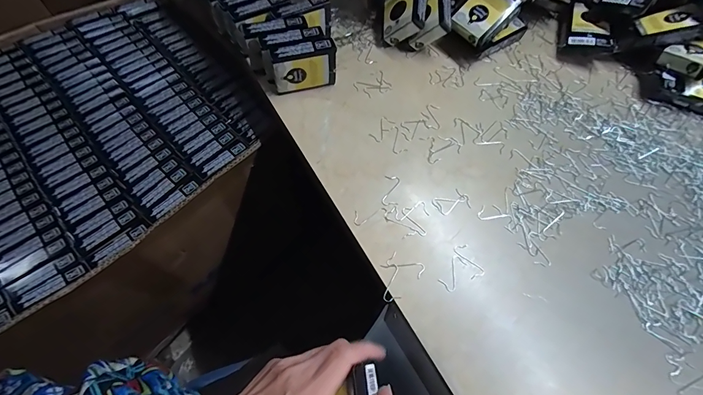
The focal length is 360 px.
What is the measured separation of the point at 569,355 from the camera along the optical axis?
1.023ft

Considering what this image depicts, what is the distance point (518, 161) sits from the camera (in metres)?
0.399

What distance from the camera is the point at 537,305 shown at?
331mm

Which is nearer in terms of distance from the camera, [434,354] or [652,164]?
[434,354]

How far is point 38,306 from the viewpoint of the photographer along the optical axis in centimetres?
36.2

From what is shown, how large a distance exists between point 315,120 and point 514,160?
0.756ft

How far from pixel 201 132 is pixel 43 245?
21.4cm

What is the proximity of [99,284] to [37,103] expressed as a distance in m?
0.291

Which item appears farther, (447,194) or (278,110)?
(278,110)

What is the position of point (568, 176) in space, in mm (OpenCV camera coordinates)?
(239, -23, 392)

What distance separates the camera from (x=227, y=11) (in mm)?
414

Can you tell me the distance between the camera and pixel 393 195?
0.375 metres

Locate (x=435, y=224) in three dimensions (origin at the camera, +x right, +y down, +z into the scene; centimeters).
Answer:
(8.6, 2.8, 36.2)

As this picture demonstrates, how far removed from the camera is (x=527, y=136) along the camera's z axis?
0.417 m

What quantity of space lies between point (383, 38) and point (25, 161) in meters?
0.480

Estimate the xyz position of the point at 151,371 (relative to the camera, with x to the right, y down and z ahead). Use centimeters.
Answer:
(-16.4, 14.3, 29.2)

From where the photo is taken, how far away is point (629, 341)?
318mm

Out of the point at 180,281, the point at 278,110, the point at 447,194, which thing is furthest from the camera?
the point at 180,281

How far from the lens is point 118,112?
1.610 ft

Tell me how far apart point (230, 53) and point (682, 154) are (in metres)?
0.577

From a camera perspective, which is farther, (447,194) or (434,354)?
(447,194)

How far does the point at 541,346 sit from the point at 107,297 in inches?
19.14

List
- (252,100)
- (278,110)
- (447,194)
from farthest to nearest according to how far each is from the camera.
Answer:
(252,100) → (278,110) → (447,194)
